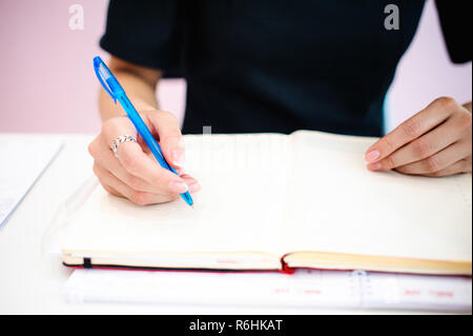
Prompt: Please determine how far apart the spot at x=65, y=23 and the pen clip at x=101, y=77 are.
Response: 3 inches

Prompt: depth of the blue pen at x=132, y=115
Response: 21 inches

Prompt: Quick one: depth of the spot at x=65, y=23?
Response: 21 inches

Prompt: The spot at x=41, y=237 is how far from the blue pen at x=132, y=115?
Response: 5 inches

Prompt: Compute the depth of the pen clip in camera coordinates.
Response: 20 inches

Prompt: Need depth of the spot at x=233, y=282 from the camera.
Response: 20 inches

